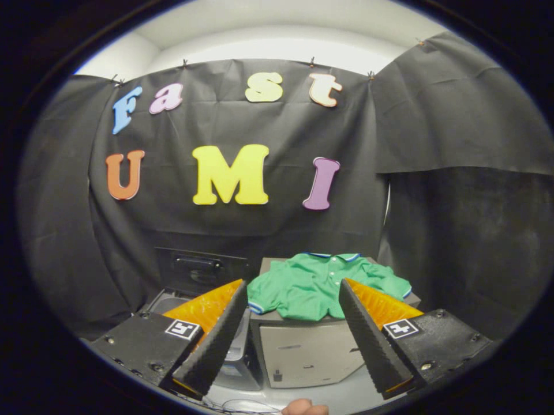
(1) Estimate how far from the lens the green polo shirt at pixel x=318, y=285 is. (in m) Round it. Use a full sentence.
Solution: Along the camera's viewing axis, the green polo shirt at pixel x=318, y=285 is 0.38 m out.
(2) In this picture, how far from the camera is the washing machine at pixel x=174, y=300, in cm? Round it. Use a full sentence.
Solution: Relative to the camera, the washing machine at pixel x=174, y=300 sits at a depth of 57 cm.
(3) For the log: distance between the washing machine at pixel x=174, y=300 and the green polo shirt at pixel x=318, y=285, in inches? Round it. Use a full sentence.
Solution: A straight line from the washing machine at pixel x=174, y=300 to the green polo shirt at pixel x=318, y=285 would be 23 in long.
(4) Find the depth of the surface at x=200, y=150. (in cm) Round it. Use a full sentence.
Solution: Along the camera's viewing axis, the surface at x=200, y=150 is 82 cm out.
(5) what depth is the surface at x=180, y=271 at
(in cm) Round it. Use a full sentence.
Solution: The distance from the camera to the surface at x=180, y=271 is 60 cm.
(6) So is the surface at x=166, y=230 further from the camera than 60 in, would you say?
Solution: No
